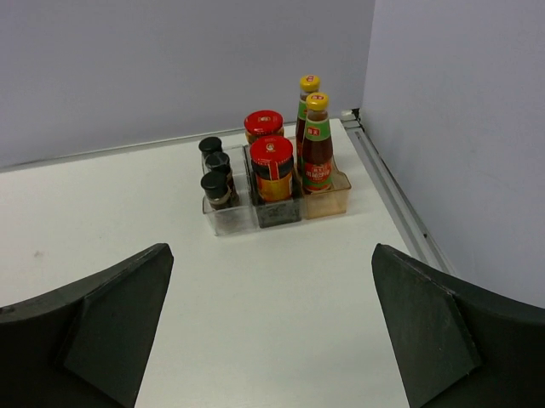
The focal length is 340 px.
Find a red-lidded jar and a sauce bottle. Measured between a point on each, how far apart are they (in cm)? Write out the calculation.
Red-lidded jar: pixel (261, 123), depth ~ 54.6 cm
Sauce bottle: pixel (317, 166), depth ~ 54.9 cm
Offset in the image plane ~ 11.4 cm
Depth offset = 54.9 - 54.6 = 0.3 cm
Straight-line distance = sqrt(offset in the image plane**2 + depth offset**2) = sqrt(11.4**2 + 0.3**2) = 11.4 cm
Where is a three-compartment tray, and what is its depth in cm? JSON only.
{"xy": [254, 214], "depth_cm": 54.6}
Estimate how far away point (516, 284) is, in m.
0.403
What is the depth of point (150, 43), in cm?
63.6
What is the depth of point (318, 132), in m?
0.506
